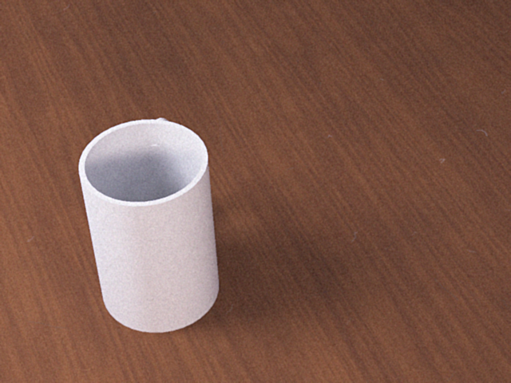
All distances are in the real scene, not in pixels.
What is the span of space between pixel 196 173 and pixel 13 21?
340 millimetres

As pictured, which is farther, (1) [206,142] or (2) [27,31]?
(2) [27,31]

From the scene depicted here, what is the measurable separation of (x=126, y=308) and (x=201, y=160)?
0.348ft

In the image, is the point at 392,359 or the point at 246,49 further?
the point at 246,49

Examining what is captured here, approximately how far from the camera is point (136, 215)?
26.71 inches

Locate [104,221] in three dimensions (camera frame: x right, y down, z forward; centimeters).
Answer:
(-8.8, 1.7, 69.3)

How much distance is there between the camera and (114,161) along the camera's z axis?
29.02 inches

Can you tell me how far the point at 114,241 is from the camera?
0.700m

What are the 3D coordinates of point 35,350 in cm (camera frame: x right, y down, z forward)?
(-13.7, 9.9, 74.3)

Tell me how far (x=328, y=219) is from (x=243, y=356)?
13.1 cm

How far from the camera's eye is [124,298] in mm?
735

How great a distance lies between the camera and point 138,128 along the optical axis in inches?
28.69

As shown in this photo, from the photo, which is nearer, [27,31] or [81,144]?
[81,144]

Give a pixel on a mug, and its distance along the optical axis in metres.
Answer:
(156,237), 0.692 metres

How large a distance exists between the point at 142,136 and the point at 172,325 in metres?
0.119

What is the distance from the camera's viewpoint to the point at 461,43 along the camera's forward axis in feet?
3.135

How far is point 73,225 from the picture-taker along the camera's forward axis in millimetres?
822

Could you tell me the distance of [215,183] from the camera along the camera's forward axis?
84.7 centimetres
